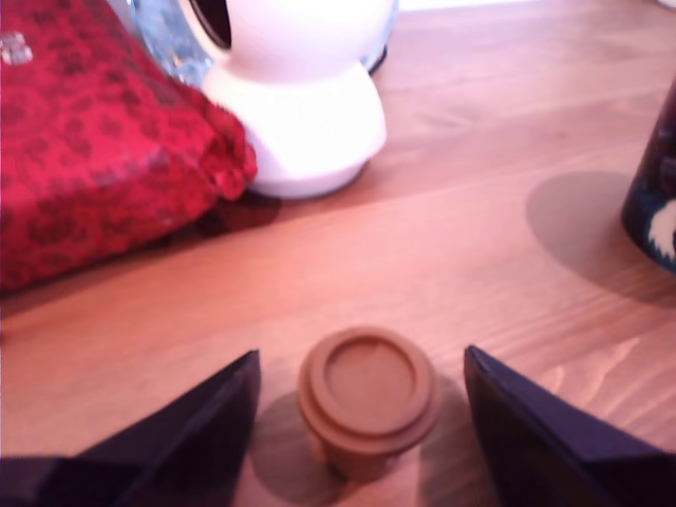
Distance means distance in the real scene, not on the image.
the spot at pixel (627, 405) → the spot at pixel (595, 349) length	2 cm.
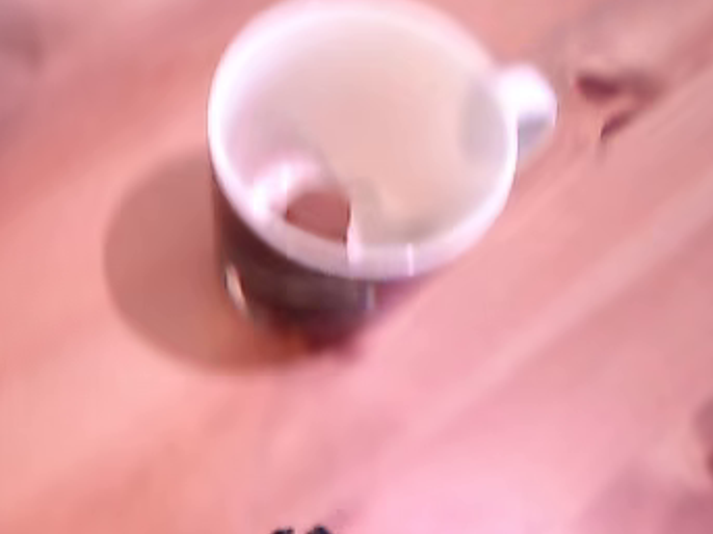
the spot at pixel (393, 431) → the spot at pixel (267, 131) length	10 cm.
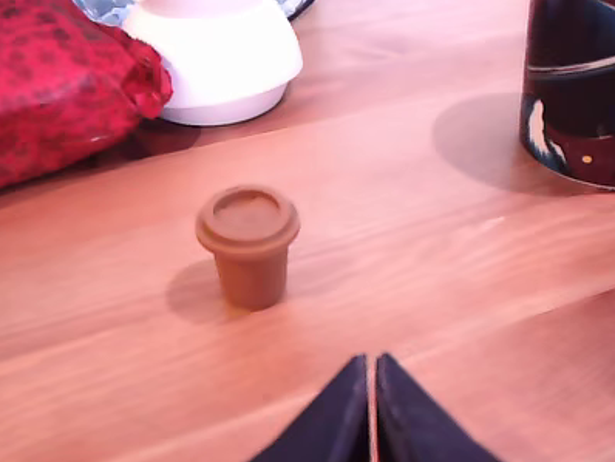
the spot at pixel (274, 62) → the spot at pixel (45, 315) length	14 cm.
